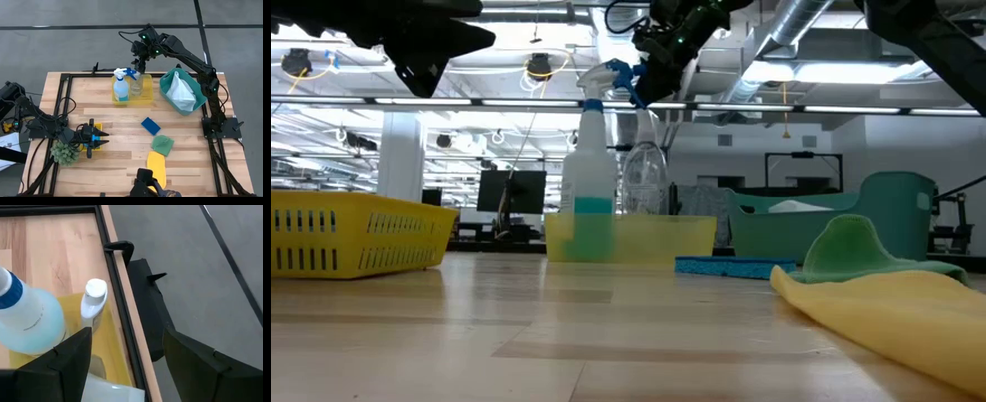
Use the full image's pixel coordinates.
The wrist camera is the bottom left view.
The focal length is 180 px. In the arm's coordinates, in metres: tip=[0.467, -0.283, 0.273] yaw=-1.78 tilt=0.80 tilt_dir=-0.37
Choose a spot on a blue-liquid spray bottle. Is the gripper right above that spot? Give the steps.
Blue-liquid spray bottle: pixel (18, 317)
Spot straight below the gripper: (95, 369)
Error right in the image: about -0.089 m
Error up in the image: about 0.031 m
Image right, in the arm's axes = (cos(yaw), sin(yaw)) = (cos(-1.78), sin(-1.78)) = (-0.208, -0.978)
Image up, in the arm's axes = (-sin(yaw), cos(yaw)) = (0.978, -0.208)
Move = error right * image right + error up * image up = -0.089 * (-0.208, -0.978) + 0.031 * (0.978, -0.208) = (0.049, 0.081) m
Goal = tip + move = (0.467, -0.283) + (0.049, 0.081) = (0.516, -0.202) m
Distance to move = sqrt(0.049^2 + 0.081^2) = 0.095 m
Lined up (within 0.02 m)? 0.095 >= 0.02, so no
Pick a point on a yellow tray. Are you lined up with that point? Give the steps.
Yellow tray: pixel (116, 341)
Spot straight below the gripper: (95, 369)
Error right in the image: about 0.046 m
Error up in the image: about 0.059 m
Image right, in the arm's axes = (cos(yaw), sin(yaw)) = (cos(-1.78), sin(-1.78)) = (-0.208, -0.978)
Image up, in the arm's axes = (-sin(yaw), cos(yaw)) = (0.978, -0.208)
Move = error right * image right + error up * image up = 0.046 * (-0.208, -0.978) + 0.059 * (0.978, -0.208) = (0.048, -0.057) m
Goal = tip + move = (0.467, -0.283) + (0.048, -0.057) = (0.515, -0.340) m
Distance to move = sqrt(0.048^2 + (-0.057)^2) = 0.075 m
Lined up (within 0.02 m)? 0.075 >= 0.02, so no
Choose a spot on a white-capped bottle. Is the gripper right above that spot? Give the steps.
White-capped bottle: pixel (93, 303)
Spot straight below the gripper: (95, 369)
Error right in the image: about -0.016 m
Error up in the image: about 0.071 m
Image right, in the arm's axes = (cos(yaw), sin(yaw)) = (cos(-1.78), sin(-1.78)) = (-0.208, -0.978)
Image up, in the arm's axes = (-sin(yaw), cos(yaw)) = (0.978, -0.208)
Move = error right * image right + error up * image up = -0.016 * (-0.208, -0.978) + 0.071 * (0.978, -0.208) = (0.073, 0.001) m
Goal = tip + move = (0.467, -0.283) + (0.073, 0.001) = (0.540, -0.282) m
Distance to move = sqrt(0.073^2 + 0.001^2) = 0.073 m
Lined up (within 0.02 m)? 0.073 >= 0.02, so no
